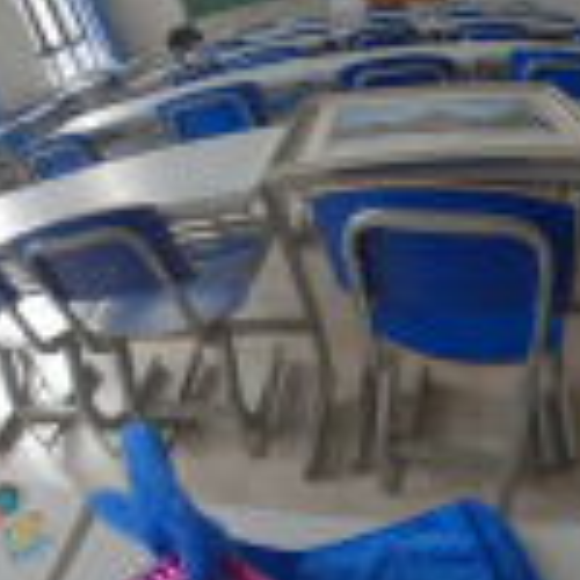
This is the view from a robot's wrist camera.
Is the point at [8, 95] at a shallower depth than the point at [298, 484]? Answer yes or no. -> No.
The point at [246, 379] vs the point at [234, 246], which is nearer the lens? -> That would be the point at [234, 246].
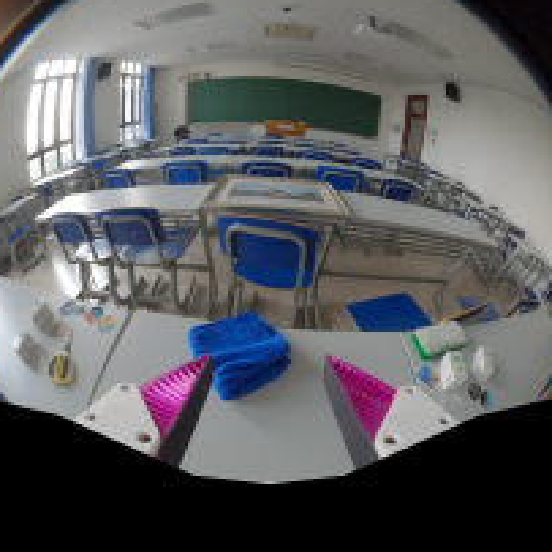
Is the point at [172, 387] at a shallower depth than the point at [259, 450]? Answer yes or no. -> Yes.
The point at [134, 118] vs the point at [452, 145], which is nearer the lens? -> That would be the point at [452, 145].
